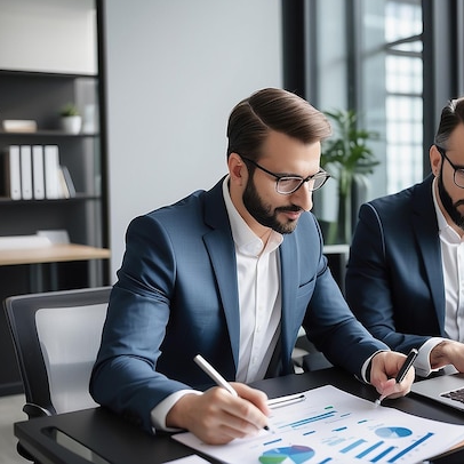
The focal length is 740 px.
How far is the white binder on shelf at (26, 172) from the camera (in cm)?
429.7
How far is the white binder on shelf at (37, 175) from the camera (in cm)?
432.8
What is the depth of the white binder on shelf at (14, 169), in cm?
426.2
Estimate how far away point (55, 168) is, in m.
4.363
